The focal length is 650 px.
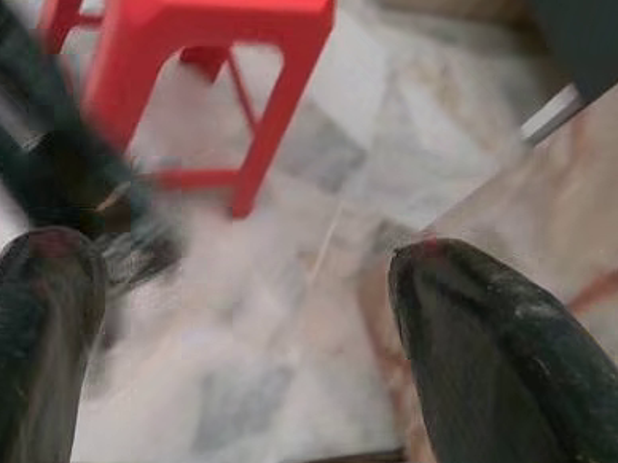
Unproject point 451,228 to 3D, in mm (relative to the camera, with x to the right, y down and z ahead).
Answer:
(145, -4, 680)

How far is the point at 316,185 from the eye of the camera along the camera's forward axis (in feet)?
3.815

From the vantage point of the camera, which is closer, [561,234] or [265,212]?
[561,234]

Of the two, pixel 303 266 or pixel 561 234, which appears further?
pixel 303 266

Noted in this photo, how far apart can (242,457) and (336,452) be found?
14.6 centimetres

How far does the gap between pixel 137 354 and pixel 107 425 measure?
106mm

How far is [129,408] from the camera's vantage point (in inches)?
32.89

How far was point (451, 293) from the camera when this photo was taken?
0.280ft

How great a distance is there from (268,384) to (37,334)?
35.48 inches

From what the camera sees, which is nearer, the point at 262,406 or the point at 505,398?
the point at 505,398

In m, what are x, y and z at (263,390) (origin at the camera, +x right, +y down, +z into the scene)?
(-0.068, 0.232, 0.933)

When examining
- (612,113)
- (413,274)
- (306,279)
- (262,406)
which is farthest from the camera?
(306,279)

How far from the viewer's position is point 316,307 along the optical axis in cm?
104.2

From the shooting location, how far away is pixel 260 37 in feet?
2.399

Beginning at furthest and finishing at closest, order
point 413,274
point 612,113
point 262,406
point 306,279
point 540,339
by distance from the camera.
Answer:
point 306,279 → point 262,406 → point 612,113 → point 413,274 → point 540,339

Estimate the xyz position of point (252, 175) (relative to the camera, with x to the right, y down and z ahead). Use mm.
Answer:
(-86, -84, 956)

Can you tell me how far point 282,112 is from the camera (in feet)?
2.813

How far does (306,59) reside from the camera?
793mm

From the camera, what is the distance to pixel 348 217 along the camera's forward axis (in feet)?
3.819

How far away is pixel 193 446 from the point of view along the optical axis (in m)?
0.850

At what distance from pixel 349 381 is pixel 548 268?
489 millimetres

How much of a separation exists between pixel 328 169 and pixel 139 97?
519 mm

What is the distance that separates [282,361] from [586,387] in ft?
3.029
